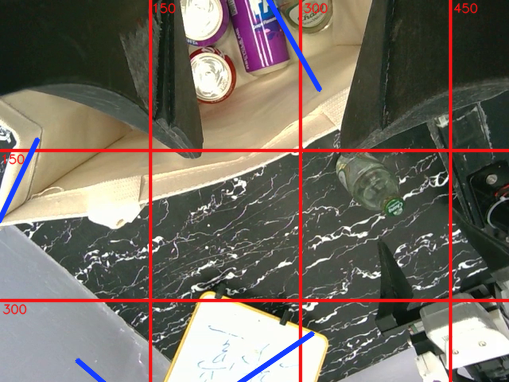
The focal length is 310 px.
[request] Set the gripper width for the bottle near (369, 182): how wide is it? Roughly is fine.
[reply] Edge to edge, the bottle near (369, 182) spans 6 centimetres.
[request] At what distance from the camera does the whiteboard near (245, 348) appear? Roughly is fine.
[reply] In camera coordinates, the whiteboard near (245, 348) has a depth of 61 centimetres.
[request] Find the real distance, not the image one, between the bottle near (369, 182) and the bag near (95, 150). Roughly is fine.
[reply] The direct distance between the bottle near (369, 182) and the bag near (95, 150) works out to 34 centimetres.
